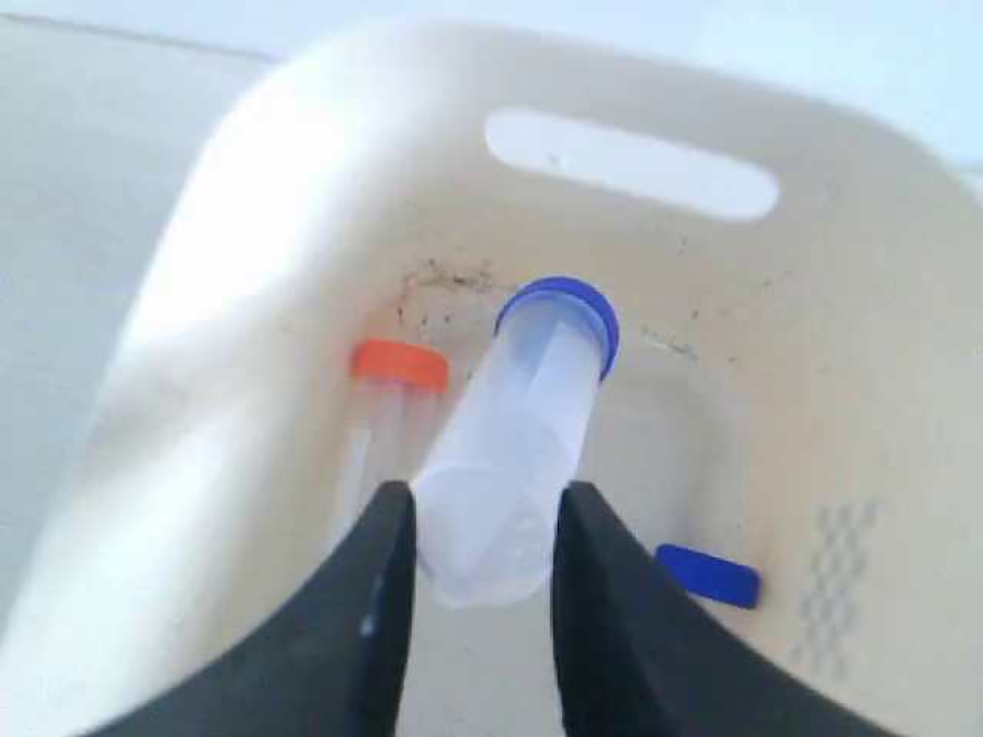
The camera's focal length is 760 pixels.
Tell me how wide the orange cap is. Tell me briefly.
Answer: Approximately 1.4 centimetres.
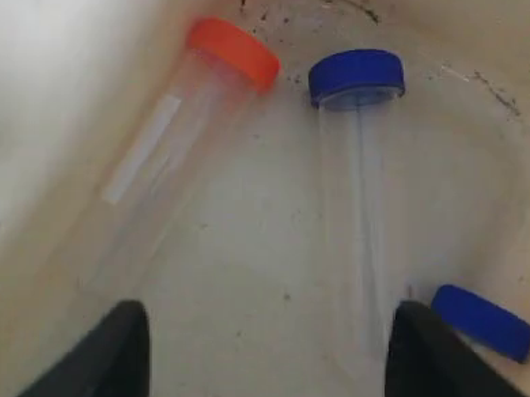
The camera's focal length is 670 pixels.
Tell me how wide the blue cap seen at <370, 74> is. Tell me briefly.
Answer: Approximately 3.4 centimetres.
